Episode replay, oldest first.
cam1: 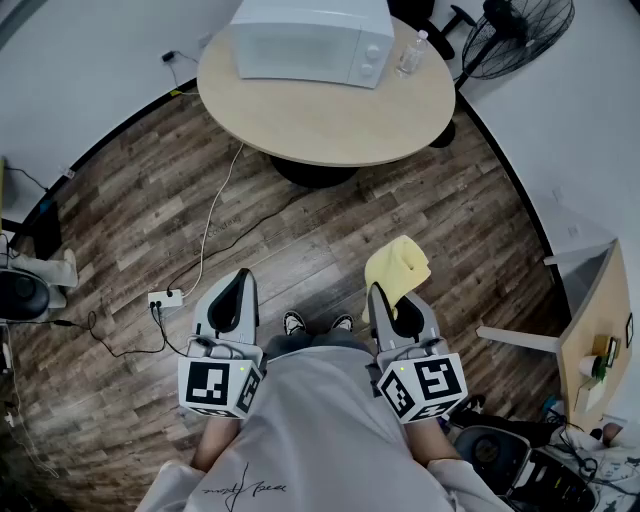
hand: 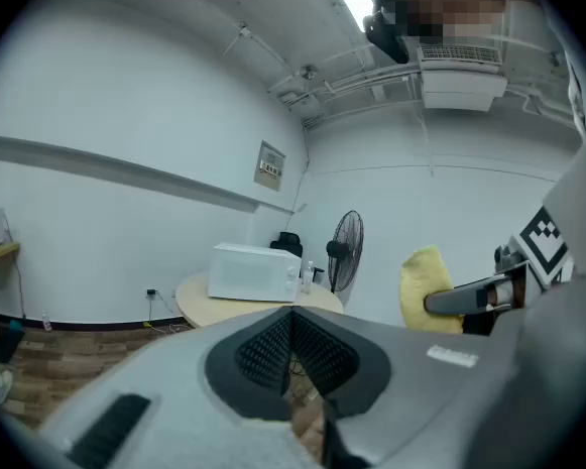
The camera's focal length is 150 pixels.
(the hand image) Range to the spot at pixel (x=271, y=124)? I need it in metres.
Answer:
Close to 1.78 metres.
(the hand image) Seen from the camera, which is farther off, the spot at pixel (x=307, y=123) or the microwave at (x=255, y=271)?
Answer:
Farther: the spot at pixel (x=307, y=123)
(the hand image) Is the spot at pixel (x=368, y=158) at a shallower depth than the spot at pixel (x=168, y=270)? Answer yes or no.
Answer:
no
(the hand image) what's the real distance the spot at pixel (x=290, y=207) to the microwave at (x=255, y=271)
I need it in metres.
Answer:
They're about 1.65 metres apart.
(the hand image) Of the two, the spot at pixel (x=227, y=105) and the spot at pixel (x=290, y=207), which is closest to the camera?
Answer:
The spot at pixel (x=227, y=105) is nearer the lens.
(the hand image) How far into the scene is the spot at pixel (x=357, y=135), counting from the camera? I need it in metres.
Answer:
The depth is 1.86 metres.
